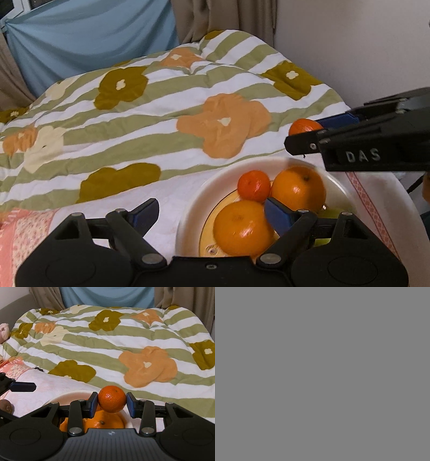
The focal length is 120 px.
point (108, 294) distance to camera: 115.3 centimeters
sensor-to-small orange mandarin located at (112, 401) distance: 12.8 centimeters
range to the oranges located at (103, 422): 17.0 centimeters
d(the pale pink patterned cloth located at (47, 383), the small orange mandarin located at (112, 401)): 25.8 centimeters
Euclidean the bowl located at (70, 396)–the oranges located at (103, 422): 10.4 centimeters
far object the pale pink patterned cloth located at (47, 383) vs the bowl located at (70, 396): the pale pink patterned cloth
extra camera distance point (139, 294) compared to point (155, 323): 29.3 centimeters
point (116, 455) z-depth: 4.3 centimeters
